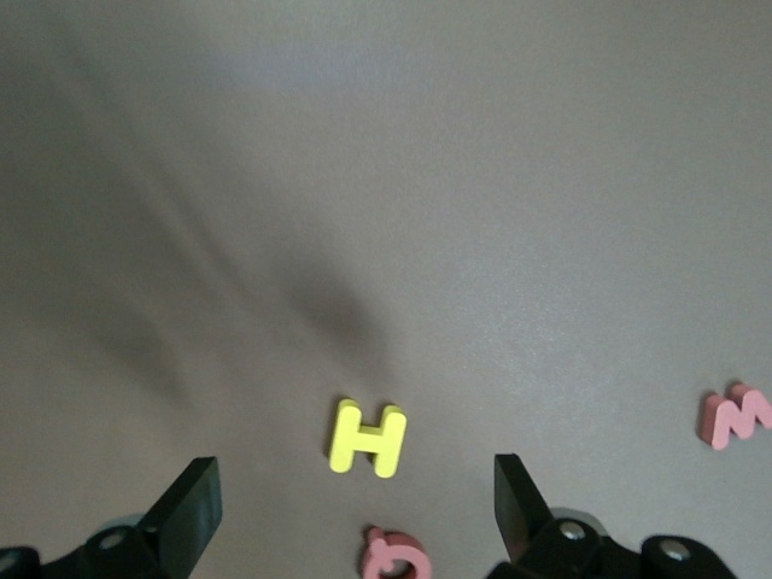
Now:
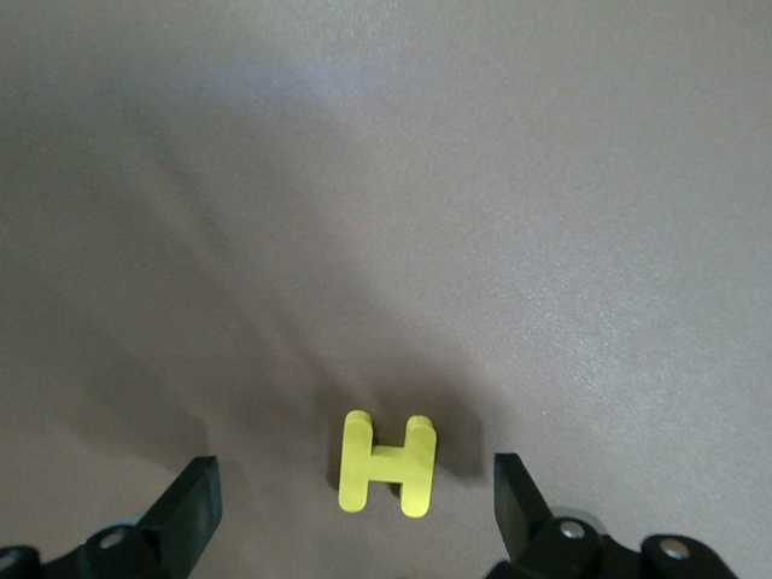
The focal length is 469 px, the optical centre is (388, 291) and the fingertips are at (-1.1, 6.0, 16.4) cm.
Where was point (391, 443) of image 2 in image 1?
[372, 423]
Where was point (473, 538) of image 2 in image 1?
[422, 495]
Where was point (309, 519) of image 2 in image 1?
[304, 478]
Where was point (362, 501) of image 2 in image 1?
[347, 465]
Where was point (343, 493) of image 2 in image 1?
[333, 459]
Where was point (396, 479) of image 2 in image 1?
[374, 450]
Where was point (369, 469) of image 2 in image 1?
[355, 442]
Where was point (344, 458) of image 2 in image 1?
[337, 434]
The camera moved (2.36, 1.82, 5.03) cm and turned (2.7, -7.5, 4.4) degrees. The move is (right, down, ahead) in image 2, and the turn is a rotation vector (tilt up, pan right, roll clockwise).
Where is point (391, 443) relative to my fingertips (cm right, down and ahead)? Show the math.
Match in image 1: (372, 423)
Lens distortion: small
With the camera's turn undone = (372, 423) rotated by (-2.7, 7.5, -4.4) degrees = (445, 446)
Parallax in x = 445 − 391 = 54 px
Pixels from centre = 445 − 388 = 57 px
Depth = (focal length × move right − pixels from centre × move ahead) ÷ parallax = (469 × 2.36 − 57 × 5.03) ÷ 54 = (1106.84 − 286.71) ÷ 54 = 820.13 ÷ 54 = 15.2 cm
Right of the camera = (x − centre x) × depth ÷ focal length = (391 − 388) × 15.2 ÷ 469 = 0.1 cm
Down from the camera = (y − centre y) × depth ÷ focal length = (443 − 291) × 15.2 ÷ 469 = 4.9 cm
From the fingertips = (right, down, depth) − fingertips = (0.1, 4.9, 15.2) − (-1.1, 6.0, 16.4) = (1.2, -1.1, -1.2) cm
Between the fingers? maybe
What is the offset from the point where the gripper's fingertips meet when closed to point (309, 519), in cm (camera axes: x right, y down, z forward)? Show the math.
Match in image 1: (304, 478)
Lens distortion: small
With the camera's turn undone = (304, 478) rotated by (-2.7, 7.5, -4.4) degrees = (381, 505)
Parallax in x = 381 − 309 = 72 px
Pixels from centre = 381 − 388 = -7 px
Depth = (focal length × move right − pixels from centre × move ahead) ÷ parallax = (469 × 2.36 − (-7) × 5.03) ÷ 72 = (1106.84 − (-35.21)) ÷ 72 = 1142.05 ÷ 72 = 15.9 cm
Right of the camera = (x − centre x) × depth ÷ focal length = (309 − 388) × 15.9 ÷ 469 = -2.7 cm
Down from the camera = (y − centre y) × depth ÷ focal length = (519 − 291) × 15.9 ÷ 469 = 7.7 cm
From the fingertips = (right, down, depth) − fingertips = (-2.7, 7.7, 15.9) − (-1.1, 6.0, 16.4) = (-1.6, 1.7, -0.5) cm
Between the fingers? no
